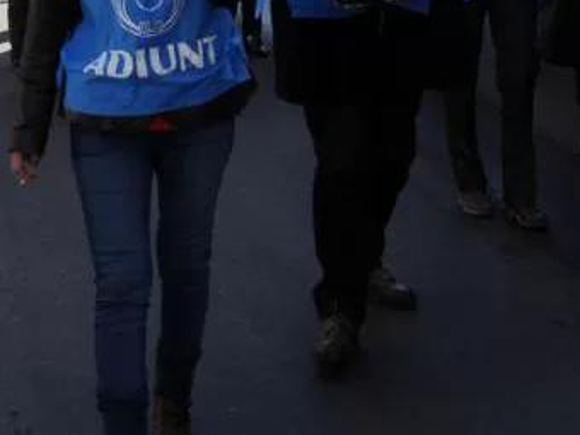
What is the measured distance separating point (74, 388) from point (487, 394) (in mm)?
1203

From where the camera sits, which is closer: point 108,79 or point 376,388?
point 108,79

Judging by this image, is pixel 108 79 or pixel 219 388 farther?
pixel 219 388

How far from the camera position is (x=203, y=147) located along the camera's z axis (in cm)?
392

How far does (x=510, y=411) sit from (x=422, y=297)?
1086 mm

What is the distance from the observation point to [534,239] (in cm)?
646

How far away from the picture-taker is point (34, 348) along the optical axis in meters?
5.18

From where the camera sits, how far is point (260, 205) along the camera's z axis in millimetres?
6975

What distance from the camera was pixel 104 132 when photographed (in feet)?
12.5

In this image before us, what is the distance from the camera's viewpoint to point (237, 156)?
7854 mm

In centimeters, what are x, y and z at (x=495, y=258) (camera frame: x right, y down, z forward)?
(77, 15, 620)

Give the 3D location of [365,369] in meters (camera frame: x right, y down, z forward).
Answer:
(0.23, 0.46, 5.01)

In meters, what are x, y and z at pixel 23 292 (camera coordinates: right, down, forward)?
(-0.95, 0.27, 5.77)

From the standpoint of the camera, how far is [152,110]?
12.4 ft

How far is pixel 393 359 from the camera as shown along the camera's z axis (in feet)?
16.7

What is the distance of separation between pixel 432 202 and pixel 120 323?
3298mm

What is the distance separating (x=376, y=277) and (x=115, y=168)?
1968 millimetres

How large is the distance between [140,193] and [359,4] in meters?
0.92

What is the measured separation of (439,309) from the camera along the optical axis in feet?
18.4

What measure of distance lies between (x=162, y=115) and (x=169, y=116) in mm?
18
